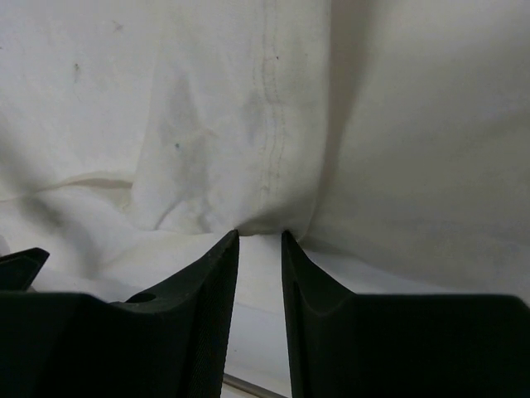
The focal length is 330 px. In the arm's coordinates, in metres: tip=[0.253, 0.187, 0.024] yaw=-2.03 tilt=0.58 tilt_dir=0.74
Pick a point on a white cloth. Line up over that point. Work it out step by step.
White cloth: at (361, 126)
Where the gripper would land: (259, 238)
Gap right in the picture ≈ 0.036 m
Gap up in the picture ≈ 0.062 m
Picture right, in the arm's axes = (cos(yaw), sin(yaw)) = (cos(-2.03), sin(-2.03)) = (-0.443, -0.896)
Picture up, in the arm's axes = (-sin(yaw), cos(yaw)) = (0.896, -0.443)
Move = gap right · picture right + gap up · picture up = 0.036 · (-0.443, -0.896) + 0.062 · (0.896, -0.443) = (0.040, -0.060) m
New position = tip + move = (0.253, 0.187) + (0.040, -0.060) = (0.293, 0.127) m
Distance to move = √(0.040² + (-0.060)²) = 0.072 m
Lined up before moving (within 0.02 m)? 0.072 ≥ 0.02, so no
